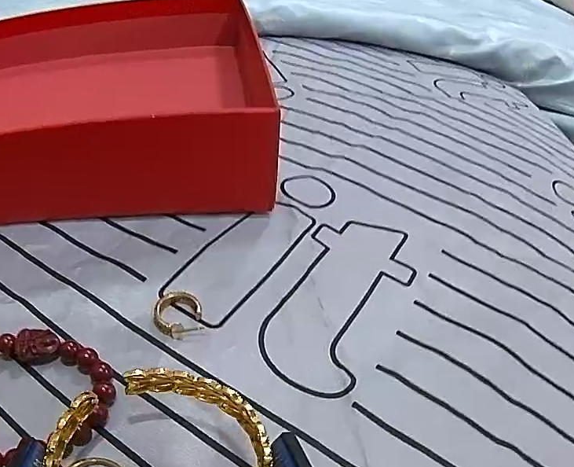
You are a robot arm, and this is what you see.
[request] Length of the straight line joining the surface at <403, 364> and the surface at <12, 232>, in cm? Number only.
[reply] 17.8
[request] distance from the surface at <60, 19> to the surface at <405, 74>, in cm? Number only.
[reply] 28.3
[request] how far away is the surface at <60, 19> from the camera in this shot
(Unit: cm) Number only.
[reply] 34.9
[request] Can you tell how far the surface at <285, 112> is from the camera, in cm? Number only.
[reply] 30.1
